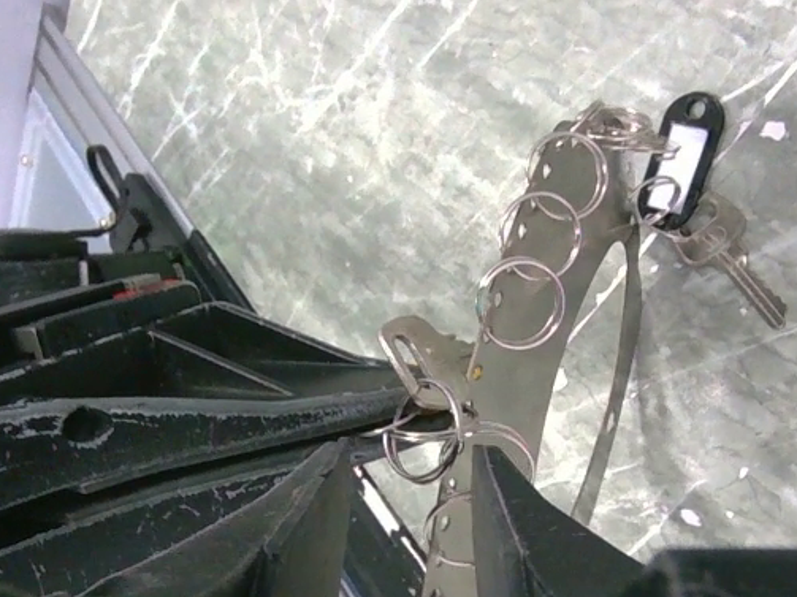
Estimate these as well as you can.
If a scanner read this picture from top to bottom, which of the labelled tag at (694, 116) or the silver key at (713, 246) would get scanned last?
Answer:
the silver key
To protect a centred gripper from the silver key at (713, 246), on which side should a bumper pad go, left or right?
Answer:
right
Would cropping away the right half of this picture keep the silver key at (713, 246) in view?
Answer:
no
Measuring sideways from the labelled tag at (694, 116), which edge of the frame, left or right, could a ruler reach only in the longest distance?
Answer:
left
